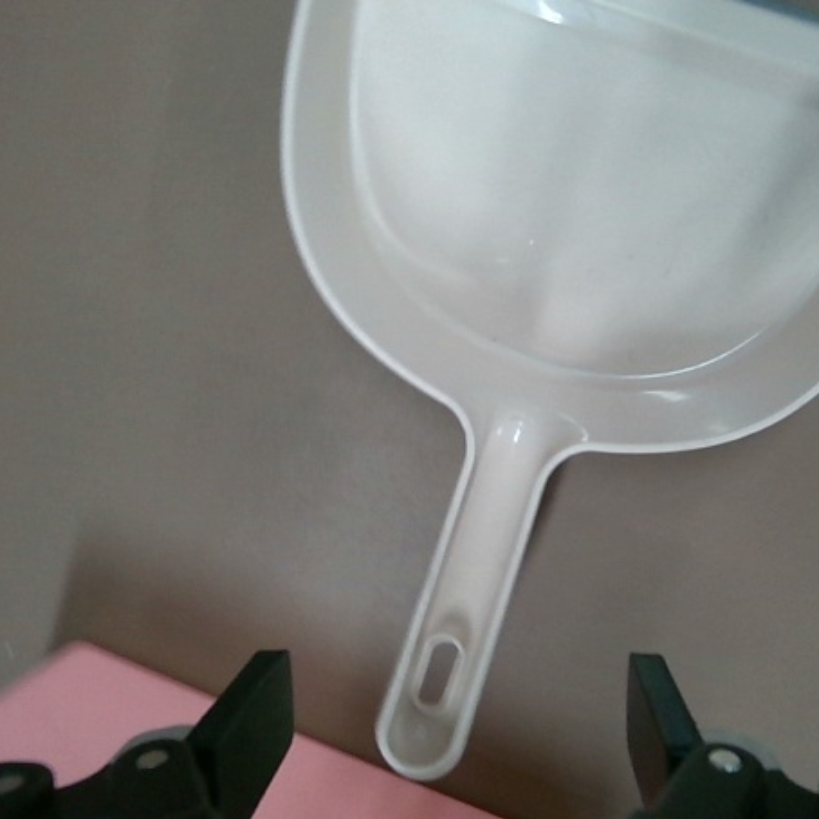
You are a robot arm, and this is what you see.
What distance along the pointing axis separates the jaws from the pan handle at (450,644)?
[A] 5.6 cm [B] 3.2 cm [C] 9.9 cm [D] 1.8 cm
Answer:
C
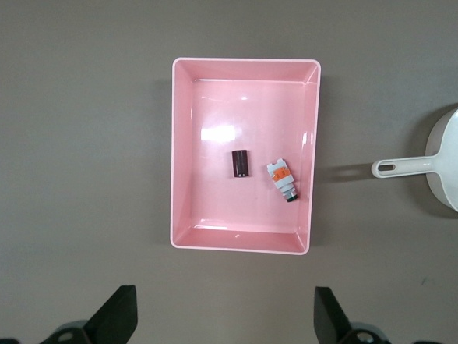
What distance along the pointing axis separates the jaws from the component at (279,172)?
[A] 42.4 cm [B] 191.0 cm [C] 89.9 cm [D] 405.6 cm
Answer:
A
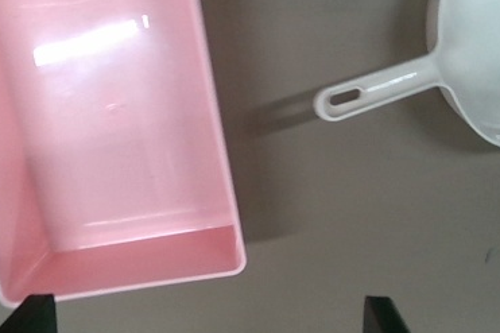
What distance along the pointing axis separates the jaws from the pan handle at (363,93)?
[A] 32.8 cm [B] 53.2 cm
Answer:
A
